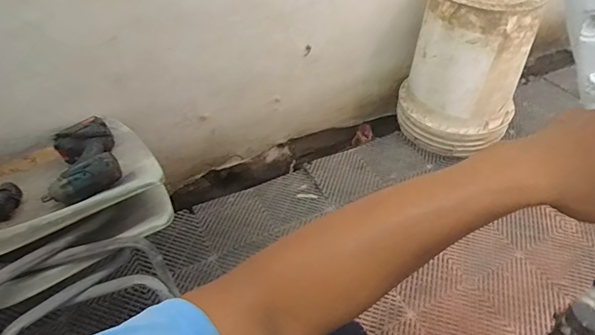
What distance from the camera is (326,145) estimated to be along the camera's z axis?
1706 mm

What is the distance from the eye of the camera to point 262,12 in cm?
119.8

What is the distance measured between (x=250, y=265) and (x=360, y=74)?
4.103 feet

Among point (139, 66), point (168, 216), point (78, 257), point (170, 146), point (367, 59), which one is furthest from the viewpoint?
point (367, 59)

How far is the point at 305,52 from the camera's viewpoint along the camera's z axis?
4.415 feet

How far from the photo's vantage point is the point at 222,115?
1.329 metres

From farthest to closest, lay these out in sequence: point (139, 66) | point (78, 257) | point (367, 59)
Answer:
point (367, 59)
point (139, 66)
point (78, 257)

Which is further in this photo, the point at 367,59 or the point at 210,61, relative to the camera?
the point at 367,59

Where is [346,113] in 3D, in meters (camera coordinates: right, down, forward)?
(0.191, -0.207, 1.633)

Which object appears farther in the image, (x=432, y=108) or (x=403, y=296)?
(x=432, y=108)

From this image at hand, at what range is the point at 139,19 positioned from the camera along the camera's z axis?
1.040m

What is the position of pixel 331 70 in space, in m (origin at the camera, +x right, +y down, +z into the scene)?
(0.115, -0.327, 1.436)

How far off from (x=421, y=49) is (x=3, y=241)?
4.113 feet

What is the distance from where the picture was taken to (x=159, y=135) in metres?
1.274

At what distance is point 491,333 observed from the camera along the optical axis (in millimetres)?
1085

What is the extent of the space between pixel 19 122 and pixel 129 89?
0.285 m

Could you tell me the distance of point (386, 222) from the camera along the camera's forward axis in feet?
1.104

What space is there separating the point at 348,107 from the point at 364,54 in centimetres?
22.7

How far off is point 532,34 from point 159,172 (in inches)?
44.64

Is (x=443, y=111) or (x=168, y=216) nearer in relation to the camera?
(x=168, y=216)

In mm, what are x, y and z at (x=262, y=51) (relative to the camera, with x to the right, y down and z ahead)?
(-105, -348, 1268)

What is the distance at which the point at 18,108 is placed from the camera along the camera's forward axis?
1.078 metres

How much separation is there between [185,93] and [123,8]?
0.997 feet
